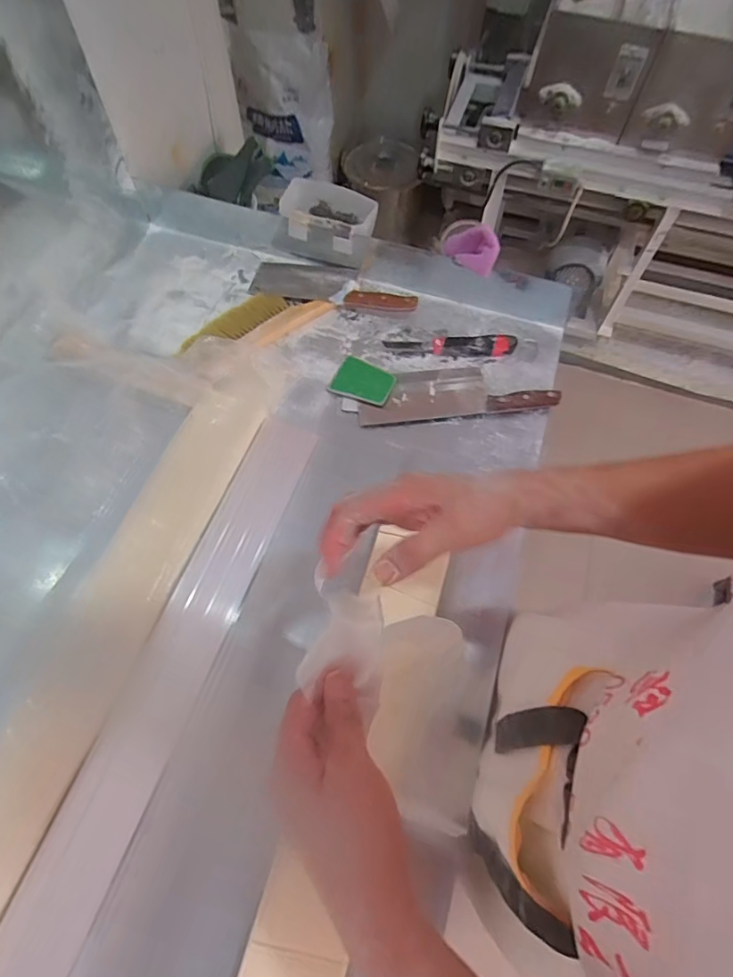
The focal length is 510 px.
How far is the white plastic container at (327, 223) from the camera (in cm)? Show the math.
Opposite edges: (279, 210), (373, 233)
Physical size parallel to the image plane ≈ 16.5 cm
Size in the image = √((373 − 279)² + (233 − 210)²) = 97 px
Distance from the camera = focal length × physical size / size in the image = 510 × 16.5 / 97 = 86.8 cm
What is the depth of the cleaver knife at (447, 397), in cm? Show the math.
Opposite edges: (357, 412), (560, 392)
Physical size parallel to the image plane ≈ 32.6 cm
Size in the image = √((560 − 357)² + (412 − 392)²) = 204 px
Distance from the camera = focal length × physical size / size in the image = 510 × 32.6 / 204 = 81.5 cm
